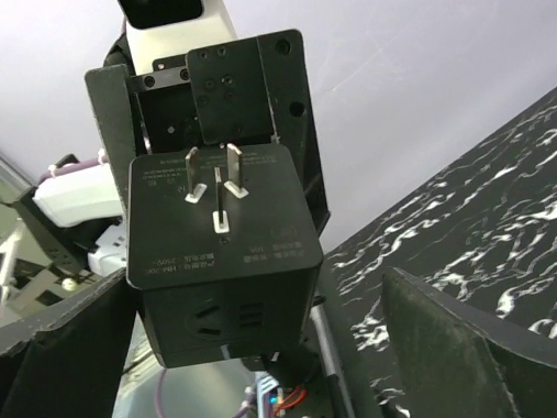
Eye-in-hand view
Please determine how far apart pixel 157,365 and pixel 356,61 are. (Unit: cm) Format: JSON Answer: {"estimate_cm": 72.5}
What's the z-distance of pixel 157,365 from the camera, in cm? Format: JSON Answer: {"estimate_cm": 90.7}
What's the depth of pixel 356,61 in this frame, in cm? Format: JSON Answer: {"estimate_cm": 73.1}
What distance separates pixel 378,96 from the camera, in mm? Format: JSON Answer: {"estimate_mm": 757}
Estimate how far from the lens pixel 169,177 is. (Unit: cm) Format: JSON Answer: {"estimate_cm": 14.9}
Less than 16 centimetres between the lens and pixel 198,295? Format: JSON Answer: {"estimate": true}
